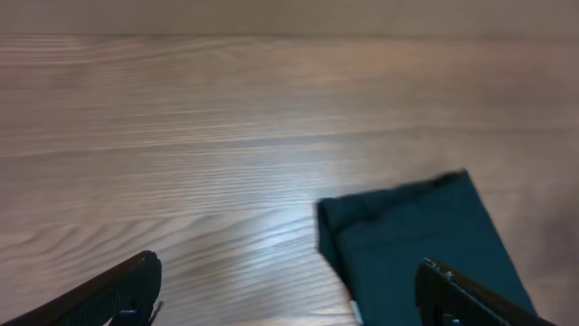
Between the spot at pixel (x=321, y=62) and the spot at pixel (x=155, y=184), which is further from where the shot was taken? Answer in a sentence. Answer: Between the spot at pixel (x=155, y=184) and the spot at pixel (x=321, y=62), the greater distance from the camera belongs to the spot at pixel (x=321, y=62).
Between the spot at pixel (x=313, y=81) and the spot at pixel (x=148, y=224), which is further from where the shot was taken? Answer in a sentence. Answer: Between the spot at pixel (x=148, y=224) and the spot at pixel (x=313, y=81), the greater distance from the camera belongs to the spot at pixel (x=313, y=81).
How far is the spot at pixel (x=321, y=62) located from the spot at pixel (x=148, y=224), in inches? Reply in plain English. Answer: Straight-line distance, the spot at pixel (x=321, y=62) to the spot at pixel (x=148, y=224): 12.5 inches.
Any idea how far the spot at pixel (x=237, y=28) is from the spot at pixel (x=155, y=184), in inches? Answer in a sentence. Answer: A string stretched from the spot at pixel (x=237, y=28) to the spot at pixel (x=155, y=184) would measure 9.5 inches.
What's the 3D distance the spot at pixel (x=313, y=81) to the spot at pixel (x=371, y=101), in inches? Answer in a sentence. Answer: Between the spot at pixel (x=313, y=81) and the spot at pixel (x=371, y=101), the distance is 3.5 inches.
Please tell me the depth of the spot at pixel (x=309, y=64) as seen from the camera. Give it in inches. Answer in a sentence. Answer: The z-distance from the camera to the spot at pixel (x=309, y=64) is 16.9 inches.
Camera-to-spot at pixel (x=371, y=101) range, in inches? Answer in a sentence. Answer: The spot at pixel (x=371, y=101) is at a depth of 16.8 inches.
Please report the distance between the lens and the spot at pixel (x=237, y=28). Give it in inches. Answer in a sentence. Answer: In camera coordinates, the spot at pixel (x=237, y=28) has a depth of 16.2 inches.
